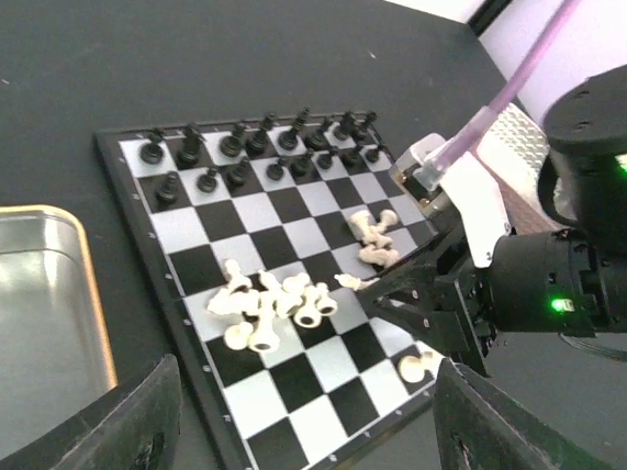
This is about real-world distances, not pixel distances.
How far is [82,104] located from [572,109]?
0.329 meters

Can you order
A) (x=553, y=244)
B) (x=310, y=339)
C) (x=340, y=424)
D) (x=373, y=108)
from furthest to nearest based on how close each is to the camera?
(x=373, y=108) → (x=310, y=339) → (x=340, y=424) → (x=553, y=244)

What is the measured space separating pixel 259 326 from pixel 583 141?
20.4 cm

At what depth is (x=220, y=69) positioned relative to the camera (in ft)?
1.391

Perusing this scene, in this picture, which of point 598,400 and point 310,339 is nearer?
point 310,339

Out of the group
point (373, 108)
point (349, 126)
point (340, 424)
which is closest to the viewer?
point (340, 424)

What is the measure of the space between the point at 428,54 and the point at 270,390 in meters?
0.578

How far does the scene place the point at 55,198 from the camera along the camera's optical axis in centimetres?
28.5

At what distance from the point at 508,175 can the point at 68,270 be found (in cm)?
55.1

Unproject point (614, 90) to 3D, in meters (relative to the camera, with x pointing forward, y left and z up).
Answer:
(0.174, -0.122, 0.058)

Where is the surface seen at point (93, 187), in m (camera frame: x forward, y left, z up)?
(0.301, 0.156, 0.034)

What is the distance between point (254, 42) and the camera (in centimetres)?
47.1

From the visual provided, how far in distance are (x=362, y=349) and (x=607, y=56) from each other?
2.157 ft

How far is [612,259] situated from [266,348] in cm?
19.6

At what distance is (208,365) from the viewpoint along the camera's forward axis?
0.263 metres

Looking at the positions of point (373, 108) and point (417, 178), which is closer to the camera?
point (417, 178)

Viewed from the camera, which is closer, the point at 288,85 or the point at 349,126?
the point at 349,126

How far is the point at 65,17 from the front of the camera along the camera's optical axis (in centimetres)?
36.8

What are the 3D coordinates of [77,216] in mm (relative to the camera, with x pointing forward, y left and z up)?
(285, 159, 12)

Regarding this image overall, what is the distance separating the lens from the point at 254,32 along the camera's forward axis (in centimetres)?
48.0

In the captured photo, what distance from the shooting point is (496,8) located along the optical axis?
801mm

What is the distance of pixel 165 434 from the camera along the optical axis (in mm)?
85

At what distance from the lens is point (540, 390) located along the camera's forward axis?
1.339 ft
